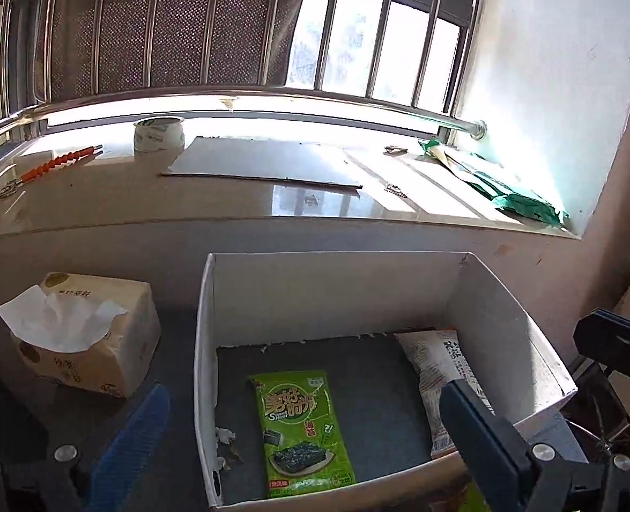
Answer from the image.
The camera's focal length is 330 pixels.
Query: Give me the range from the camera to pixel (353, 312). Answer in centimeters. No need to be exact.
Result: 35 centimeters or so.
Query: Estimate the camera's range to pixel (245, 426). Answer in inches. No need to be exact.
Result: 10 inches or so.
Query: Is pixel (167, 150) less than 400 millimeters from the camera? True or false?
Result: false
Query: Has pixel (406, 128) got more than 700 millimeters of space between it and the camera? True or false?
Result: true
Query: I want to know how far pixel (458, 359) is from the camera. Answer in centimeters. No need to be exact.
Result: Estimated at 30 centimeters.
